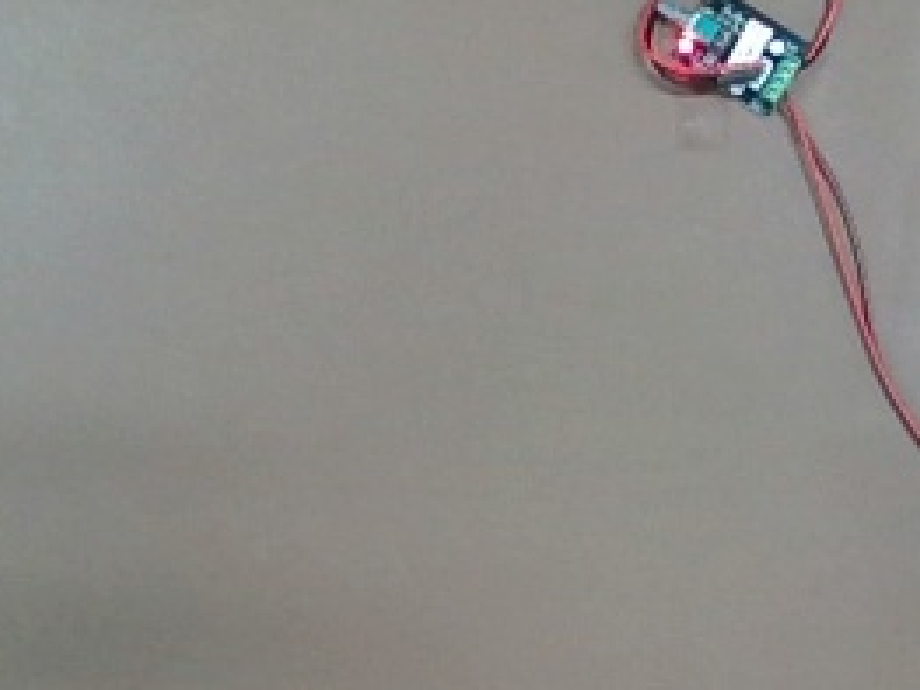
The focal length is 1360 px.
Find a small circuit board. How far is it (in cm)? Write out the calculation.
Location: (725, 36)
Edges: (688, 18), (792, 83)
Size in the image = sqrt((792 - 688)**2 + (83 - 18)**2) = 123 px
Actual size ~ 5.1 cm
Depth = focal length * actual size / size in the image = 1360 * 5.1 / 123 = 56.4 cm
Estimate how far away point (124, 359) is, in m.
0.589
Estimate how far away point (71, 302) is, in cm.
58.6
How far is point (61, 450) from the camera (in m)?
0.594
